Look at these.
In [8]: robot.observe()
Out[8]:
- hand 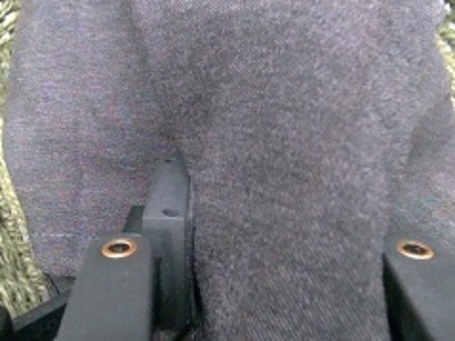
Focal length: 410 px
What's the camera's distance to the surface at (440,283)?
Roughly 6.8 centimeters.
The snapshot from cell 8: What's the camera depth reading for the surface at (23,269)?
Roughly 19.9 centimeters.
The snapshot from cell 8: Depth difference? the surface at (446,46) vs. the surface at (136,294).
Roughly 16.0 centimeters.
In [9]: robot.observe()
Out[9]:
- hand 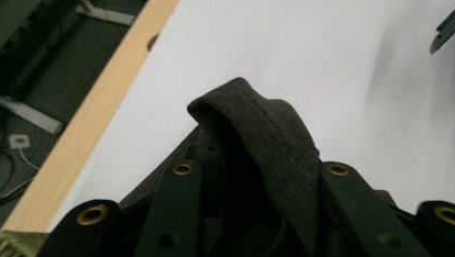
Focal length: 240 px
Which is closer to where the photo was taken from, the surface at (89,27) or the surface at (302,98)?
The surface at (302,98).
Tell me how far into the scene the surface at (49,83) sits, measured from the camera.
Roughly 141.9 centimeters.
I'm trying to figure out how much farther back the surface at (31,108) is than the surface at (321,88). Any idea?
Roughly 100.2 centimeters.
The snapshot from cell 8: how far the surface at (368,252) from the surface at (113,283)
Roughly 4.2 centimeters.
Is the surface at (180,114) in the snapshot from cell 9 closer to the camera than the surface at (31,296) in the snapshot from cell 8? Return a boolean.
False
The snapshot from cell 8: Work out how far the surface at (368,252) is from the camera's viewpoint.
Roughly 6.8 centimeters.
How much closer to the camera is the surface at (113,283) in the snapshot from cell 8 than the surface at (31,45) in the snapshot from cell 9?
153.0 centimeters.
